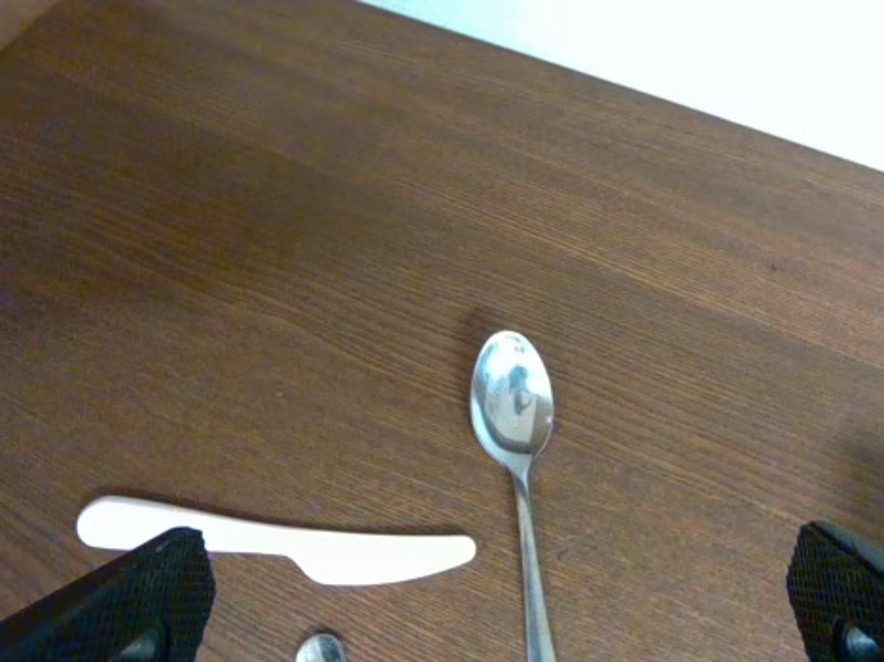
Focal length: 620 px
Prompt: To correct an aim that landed on the spoon at pixel x=513, y=409 when the white plastic knife at pixel x=277, y=545 was the target, which way in the image should it move, right or left?
Response: left

Prompt: For 'the gripper does not have the white plastic knife at pixel x=277, y=545 on its ___ side' to be accurate in the camera view, which word goes in the blank, right or left?
Response: right

